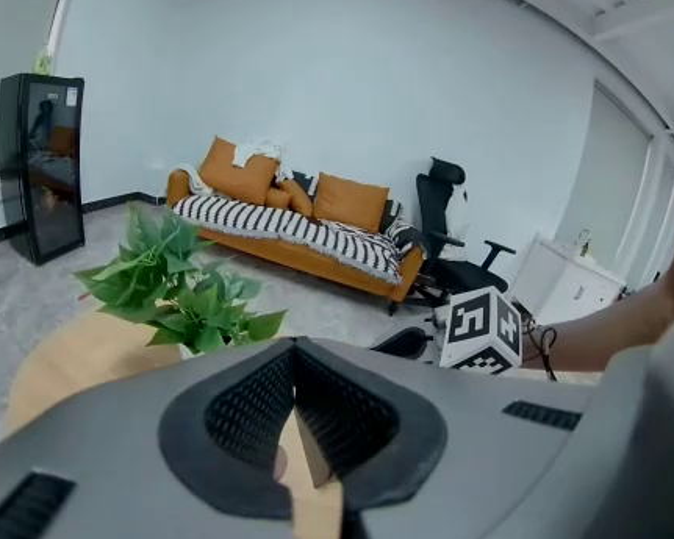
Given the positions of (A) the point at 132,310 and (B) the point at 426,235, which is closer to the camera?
(A) the point at 132,310

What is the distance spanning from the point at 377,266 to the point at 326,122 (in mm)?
1178

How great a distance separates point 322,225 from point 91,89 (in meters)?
2.104

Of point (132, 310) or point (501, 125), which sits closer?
point (132, 310)

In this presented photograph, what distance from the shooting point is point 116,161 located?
1383 mm

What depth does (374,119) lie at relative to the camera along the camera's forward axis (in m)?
1.601

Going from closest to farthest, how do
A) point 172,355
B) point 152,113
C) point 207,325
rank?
point 207,325 → point 172,355 → point 152,113

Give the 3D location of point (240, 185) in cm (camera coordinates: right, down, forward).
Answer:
(-65.4, -56.9, 143.8)

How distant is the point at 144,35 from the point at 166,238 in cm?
242.8

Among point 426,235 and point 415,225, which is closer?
point 426,235

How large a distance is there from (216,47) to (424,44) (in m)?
1.755

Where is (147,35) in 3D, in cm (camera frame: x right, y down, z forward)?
(-155.3, -198.2, 97.3)

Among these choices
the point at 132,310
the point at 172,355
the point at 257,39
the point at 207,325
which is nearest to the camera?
the point at 132,310

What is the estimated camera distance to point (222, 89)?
1468mm

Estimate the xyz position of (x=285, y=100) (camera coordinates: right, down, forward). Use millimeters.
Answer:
(-369, -1335, 1534)

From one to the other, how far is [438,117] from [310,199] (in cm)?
121.2

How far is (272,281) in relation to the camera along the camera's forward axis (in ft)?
5.052

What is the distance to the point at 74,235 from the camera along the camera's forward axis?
91.9 centimetres

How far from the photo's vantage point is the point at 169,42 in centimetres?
119.8

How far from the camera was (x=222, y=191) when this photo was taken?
1.438 m

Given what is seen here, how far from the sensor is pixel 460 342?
0.243 m

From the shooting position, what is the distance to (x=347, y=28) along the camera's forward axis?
1.268m

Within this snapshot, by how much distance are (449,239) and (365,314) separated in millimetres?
686
